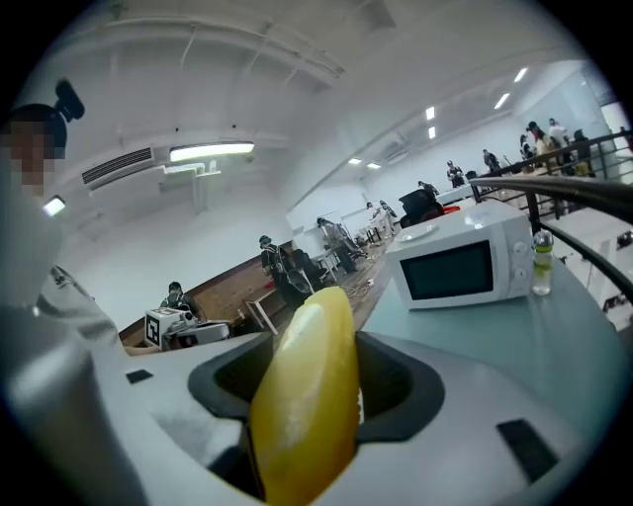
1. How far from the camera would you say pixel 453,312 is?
Approximately 0.36 metres
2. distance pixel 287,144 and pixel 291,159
Approximately 0.32 metres
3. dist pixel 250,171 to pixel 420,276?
Approximately 3.63 metres
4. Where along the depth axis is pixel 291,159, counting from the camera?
Approximately 2.82 metres
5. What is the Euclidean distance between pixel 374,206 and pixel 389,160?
Approximately 2.37 metres
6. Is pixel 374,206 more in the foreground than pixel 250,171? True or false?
False
